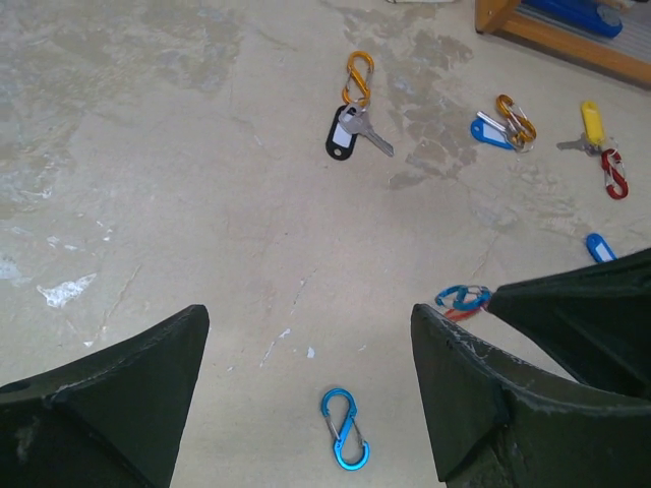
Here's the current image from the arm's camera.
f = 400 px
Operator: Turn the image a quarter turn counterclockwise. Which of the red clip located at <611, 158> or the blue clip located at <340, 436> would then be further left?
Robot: The red clip
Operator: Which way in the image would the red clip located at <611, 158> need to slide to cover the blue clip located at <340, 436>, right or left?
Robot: Left
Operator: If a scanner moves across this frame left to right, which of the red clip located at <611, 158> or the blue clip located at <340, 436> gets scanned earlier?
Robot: The blue clip
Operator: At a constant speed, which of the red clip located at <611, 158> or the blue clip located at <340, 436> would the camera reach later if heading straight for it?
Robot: The red clip
